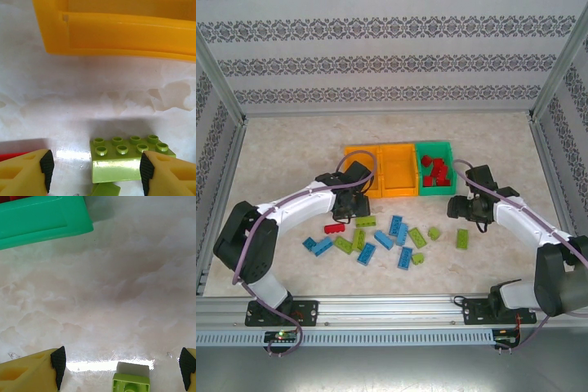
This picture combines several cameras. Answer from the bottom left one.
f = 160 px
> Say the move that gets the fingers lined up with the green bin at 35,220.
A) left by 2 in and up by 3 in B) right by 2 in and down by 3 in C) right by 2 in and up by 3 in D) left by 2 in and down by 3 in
A)
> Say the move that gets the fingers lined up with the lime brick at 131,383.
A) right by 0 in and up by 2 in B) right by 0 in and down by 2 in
B)
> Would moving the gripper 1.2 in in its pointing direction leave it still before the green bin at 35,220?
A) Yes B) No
A)
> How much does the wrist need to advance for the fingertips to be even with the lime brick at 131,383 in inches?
1 in
